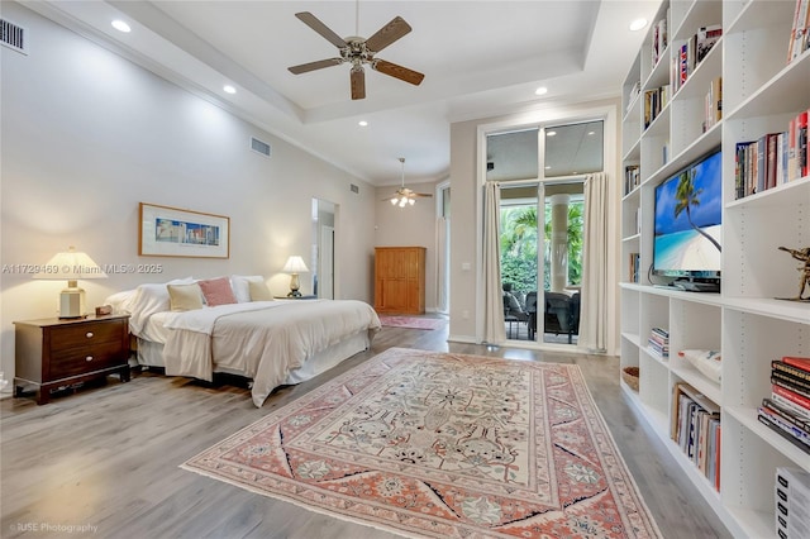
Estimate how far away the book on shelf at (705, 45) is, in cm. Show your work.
Edges: (721, 28), (696, 61)
Physical size ≈ 22.4 cm
Size in pixels = √((721 - 696)² + (61 - 28)²) = 41 px
Focal length ≈ 340 px
Depth = focal length · physical size / size in pixels = 340 · 22.4 / 41 = 185.8 cm
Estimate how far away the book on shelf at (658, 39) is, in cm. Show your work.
Edges: (658, 20), (657, 62)
Physical size ≈ 29.2 cm
Size in pixels = √((658 - 657)² + (62 - 20)²) = 42 px
Depth = focal length · physical size / size in pixels = 340 · 29.2 / 42 = 236.4 cm
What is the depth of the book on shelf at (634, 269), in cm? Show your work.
Edges: (634, 253), (634, 283)
Physical size ≈ 26.4 cm
Size in pixels = 283 - 253 = 30 px
Depth = focal length · physical size / size in pixels = 340 · 26.4 / 30 = 299.2 cm
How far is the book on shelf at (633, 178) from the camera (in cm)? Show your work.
Edges: (628, 165), (628, 194)
Physical size ≈ 25.2 cm
Size in pixels = 194 - 165 = 29 px
Depth = focal length · physical size / size in pixels = 340 · 25.2 / 29 = 295.4 cm
